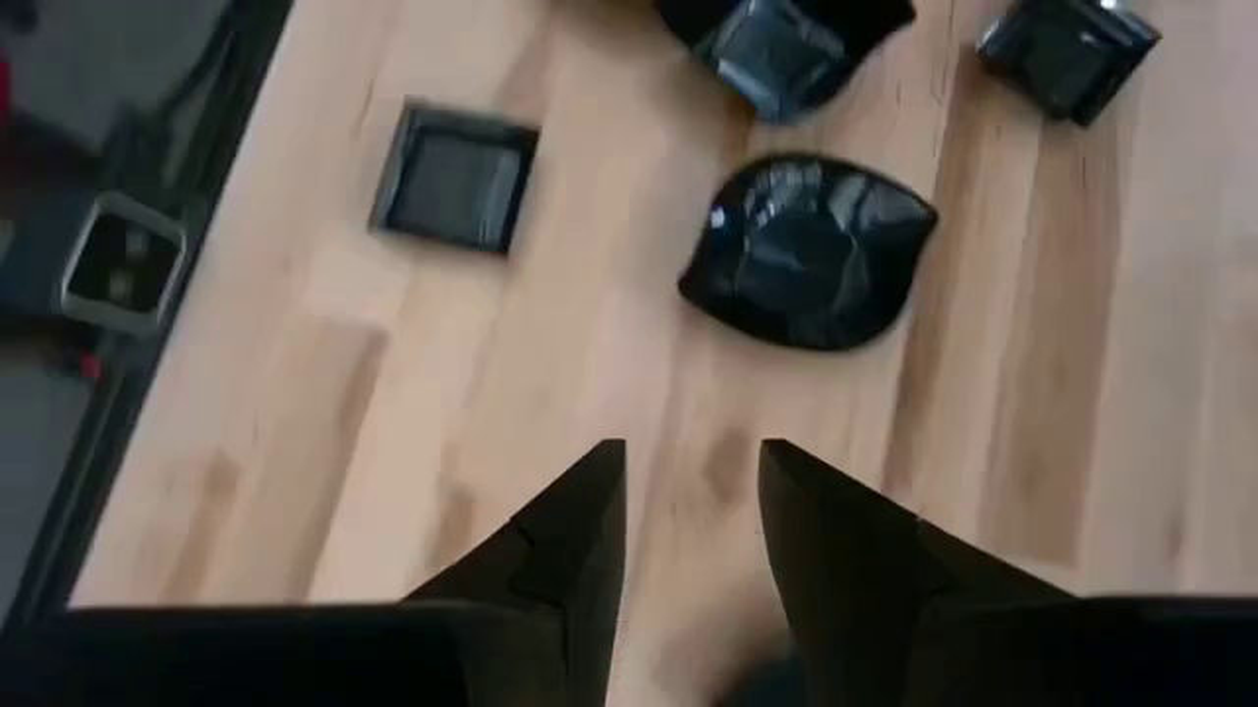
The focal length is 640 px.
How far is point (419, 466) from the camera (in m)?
0.270
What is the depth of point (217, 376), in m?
0.274
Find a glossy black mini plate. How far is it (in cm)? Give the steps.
Pixel: (460, 154)
Edge pixels: (387, 160), (522, 195)
Size in the image = √((522 - 387)² + (195 - 160)²) = 139 px
Physical size ≈ 6.0 cm
Distance from the camera = focal length · physical size / size in the image = 640 · 6.0 / 139 = 27.6 cm
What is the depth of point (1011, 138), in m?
0.296
